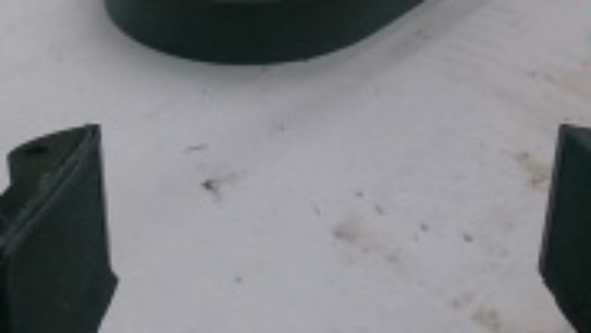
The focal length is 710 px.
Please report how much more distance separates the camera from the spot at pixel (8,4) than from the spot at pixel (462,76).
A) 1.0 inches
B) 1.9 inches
B

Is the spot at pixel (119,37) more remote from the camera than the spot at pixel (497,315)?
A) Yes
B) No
A

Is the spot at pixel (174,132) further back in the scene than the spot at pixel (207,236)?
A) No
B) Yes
B

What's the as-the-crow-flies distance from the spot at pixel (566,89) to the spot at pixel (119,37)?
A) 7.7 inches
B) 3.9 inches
A

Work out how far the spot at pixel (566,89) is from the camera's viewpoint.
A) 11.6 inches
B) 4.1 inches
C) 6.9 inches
A

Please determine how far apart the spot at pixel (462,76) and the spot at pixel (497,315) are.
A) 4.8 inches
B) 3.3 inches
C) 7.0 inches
A

